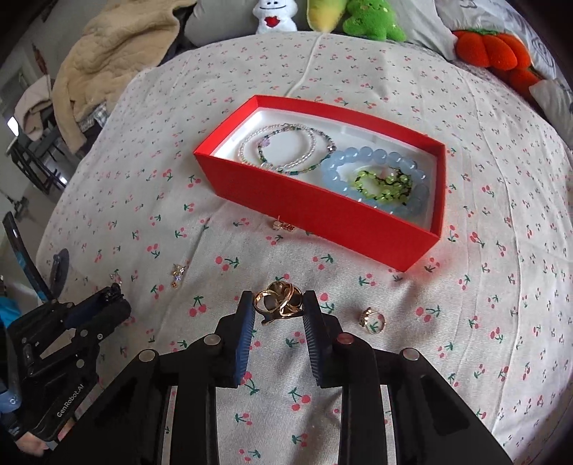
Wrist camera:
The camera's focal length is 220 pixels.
Question: Is pixel [298, 342] less than 6.6 cm from the camera? Yes or no?
Answer: No

Question: Depth reading at pixel [121, 321]? [centimetres]
Answer: About 13.6 cm

Question: Tell me if pixel [351, 279] is beyond 30 cm from the camera. Yes or no?
Answer: No

Question: Need the closer of pixel [451, 224] and pixel [434, 285] to the camera.
Answer: Pixel [434, 285]

Question: How far away does pixel [115, 369] sit from the point where this was shot? [centimetres]
Answer: About 13.1 cm

